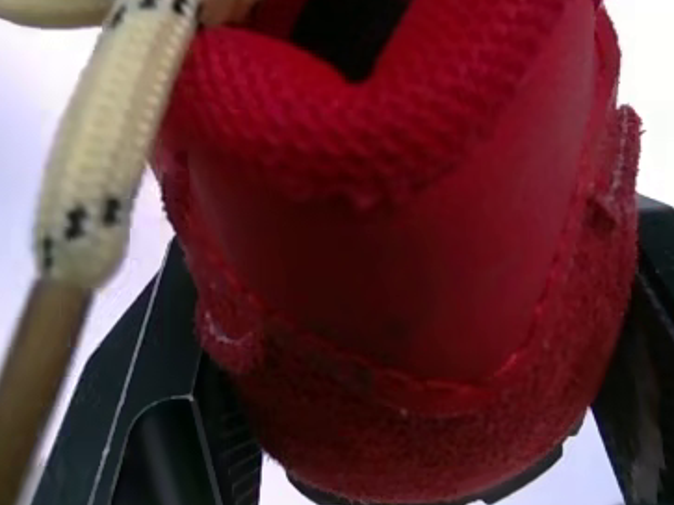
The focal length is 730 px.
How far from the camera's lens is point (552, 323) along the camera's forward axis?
0.065 metres

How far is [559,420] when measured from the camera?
73 millimetres

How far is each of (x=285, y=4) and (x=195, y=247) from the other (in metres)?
0.023

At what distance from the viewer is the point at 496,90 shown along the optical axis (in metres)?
0.054

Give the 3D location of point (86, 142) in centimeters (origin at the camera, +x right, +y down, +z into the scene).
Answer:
(-1.9, -0.9, 5.5)

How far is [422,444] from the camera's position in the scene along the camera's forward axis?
2.74 inches

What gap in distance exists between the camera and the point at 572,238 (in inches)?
2.46

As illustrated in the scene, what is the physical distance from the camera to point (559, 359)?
0.069 meters

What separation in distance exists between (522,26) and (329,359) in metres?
0.031

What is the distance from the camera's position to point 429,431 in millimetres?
69

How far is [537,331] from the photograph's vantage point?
0.212 feet

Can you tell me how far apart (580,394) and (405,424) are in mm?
19

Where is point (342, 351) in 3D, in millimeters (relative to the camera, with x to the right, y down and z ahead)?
(0, 8, 61)

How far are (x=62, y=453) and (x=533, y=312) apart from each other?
44 mm

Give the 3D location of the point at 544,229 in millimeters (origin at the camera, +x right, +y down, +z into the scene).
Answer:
(17, -2, 60)

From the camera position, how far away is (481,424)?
0.068 meters

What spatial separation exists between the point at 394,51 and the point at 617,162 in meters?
0.024

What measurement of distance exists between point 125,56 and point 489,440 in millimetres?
48
